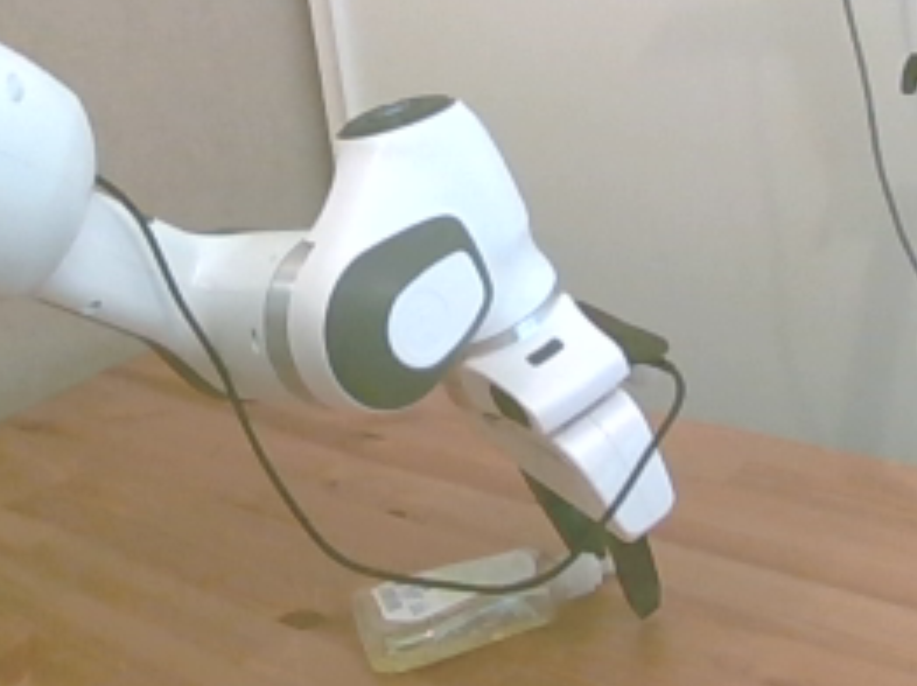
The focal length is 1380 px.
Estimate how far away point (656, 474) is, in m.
0.738
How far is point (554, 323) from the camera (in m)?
0.763
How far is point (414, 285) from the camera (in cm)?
68.0
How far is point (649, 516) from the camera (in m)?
0.739
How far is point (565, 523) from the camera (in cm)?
88.1
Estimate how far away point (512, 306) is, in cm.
75.3
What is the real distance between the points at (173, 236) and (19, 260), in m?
0.188
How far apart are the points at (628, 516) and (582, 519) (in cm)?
15.7
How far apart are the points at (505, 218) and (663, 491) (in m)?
0.169
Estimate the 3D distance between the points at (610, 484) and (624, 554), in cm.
9.1
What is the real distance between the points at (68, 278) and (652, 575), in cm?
38.9
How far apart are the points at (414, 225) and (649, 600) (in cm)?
29.3
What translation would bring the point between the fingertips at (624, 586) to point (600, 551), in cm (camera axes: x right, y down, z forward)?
-1.2, -1.4, 2.9
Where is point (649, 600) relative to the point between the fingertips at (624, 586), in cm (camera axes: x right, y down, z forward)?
0.8, -0.6, -4.6
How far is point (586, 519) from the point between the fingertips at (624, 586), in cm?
4.7
